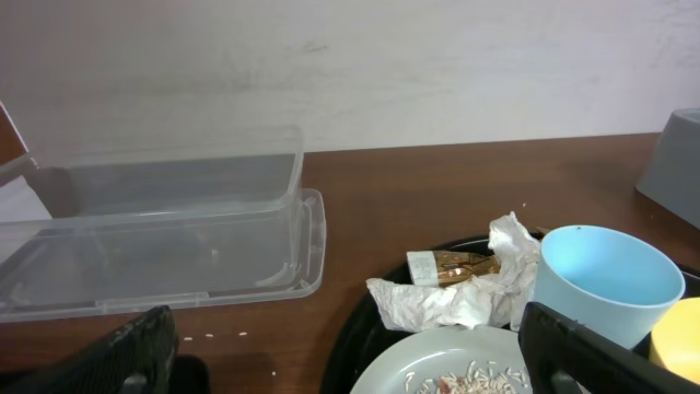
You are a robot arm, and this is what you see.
### Ranking the point at <413, 65> and the point at <287, 333> by distance from the camera, which comes out farther?
the point at <413, 65>

### Depth check: which is nearer the camera, the point at <374, 64> or the point at <91, 190>?
the point at <91, 190>

### how far is it the point at <413, 65> to the point at <101, 50>
about 48.0 cm

### What's the camera depth reading for the point at <30, 193>?
about 39.2 cm

### How far from the point at <91, 190> is the point at <287, 333>?
about 35.1 cm

### Is the gap between the camera and the point at <101, 50> smaller than 30 cm? Write 1 for yes and 0 for no.
0

